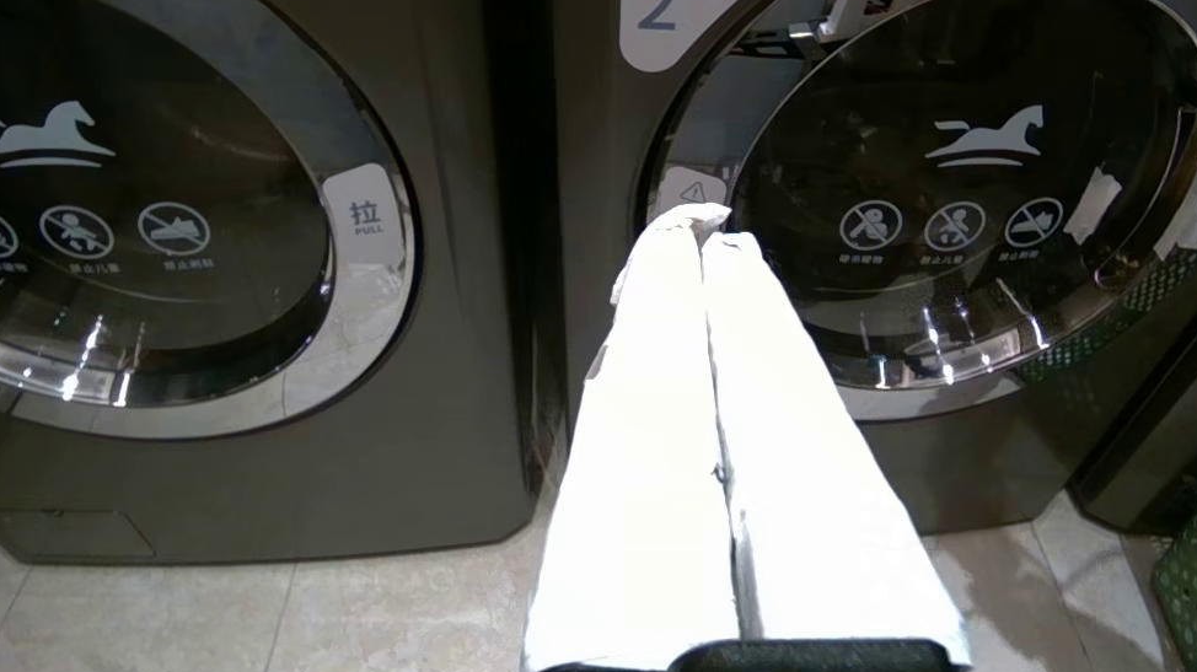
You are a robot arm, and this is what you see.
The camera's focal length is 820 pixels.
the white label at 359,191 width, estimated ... 5.5 centimeters
